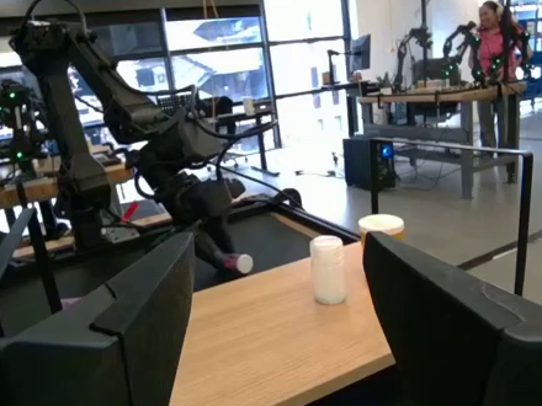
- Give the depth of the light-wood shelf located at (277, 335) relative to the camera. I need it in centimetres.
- ~38.5 cm
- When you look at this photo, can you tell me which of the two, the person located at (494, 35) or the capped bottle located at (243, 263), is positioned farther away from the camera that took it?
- The person
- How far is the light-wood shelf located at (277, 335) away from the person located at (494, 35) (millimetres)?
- ~3095 mm
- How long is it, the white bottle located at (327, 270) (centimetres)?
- ~7.3 cm
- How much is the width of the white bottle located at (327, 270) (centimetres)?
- ~3.5 cm
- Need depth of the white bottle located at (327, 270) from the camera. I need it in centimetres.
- ~42.3 cm
